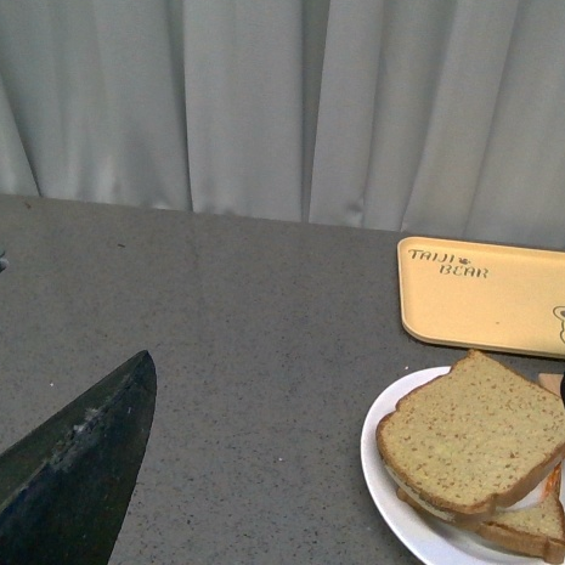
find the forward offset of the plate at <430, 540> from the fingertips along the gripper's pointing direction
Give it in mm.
Something like 113 mm.
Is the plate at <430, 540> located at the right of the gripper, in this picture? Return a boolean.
True
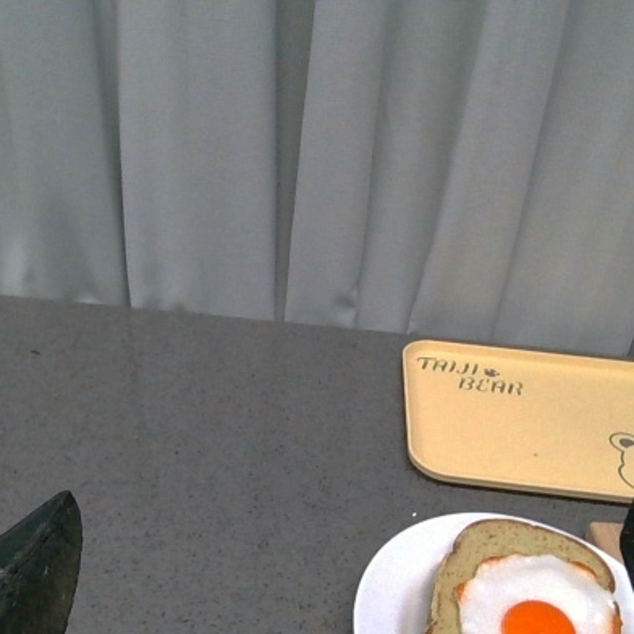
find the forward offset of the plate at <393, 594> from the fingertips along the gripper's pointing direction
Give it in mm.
Something like 208 mm.
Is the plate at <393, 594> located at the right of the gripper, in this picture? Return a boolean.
True
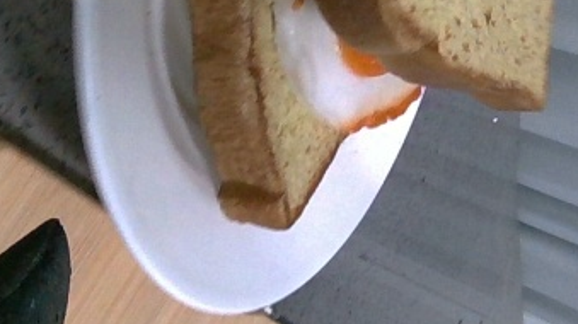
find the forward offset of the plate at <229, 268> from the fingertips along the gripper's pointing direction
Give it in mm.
Something like 65 mm.
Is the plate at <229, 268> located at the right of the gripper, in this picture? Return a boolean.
False
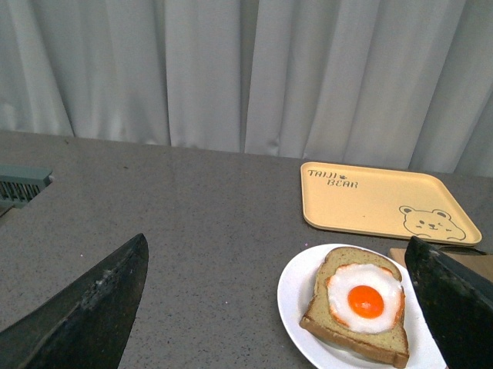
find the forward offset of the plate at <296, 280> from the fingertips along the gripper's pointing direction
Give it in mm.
Something like 211 mm.
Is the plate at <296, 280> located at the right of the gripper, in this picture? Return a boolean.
True
